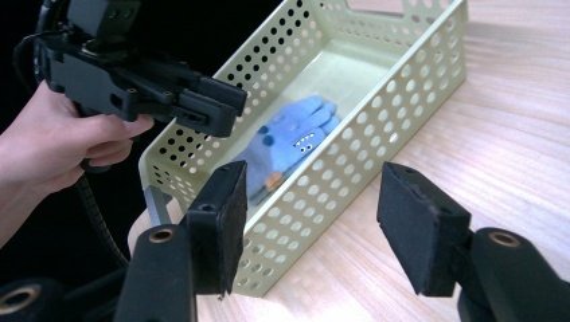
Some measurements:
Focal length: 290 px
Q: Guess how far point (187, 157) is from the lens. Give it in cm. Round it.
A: ~37 cm.
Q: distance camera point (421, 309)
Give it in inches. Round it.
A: ~7 in.
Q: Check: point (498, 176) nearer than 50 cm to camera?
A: Yes.
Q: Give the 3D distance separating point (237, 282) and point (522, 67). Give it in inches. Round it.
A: ~11 in.
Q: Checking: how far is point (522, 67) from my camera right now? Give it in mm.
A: ~231 mm.
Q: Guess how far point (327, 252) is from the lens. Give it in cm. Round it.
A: ~24 cm.
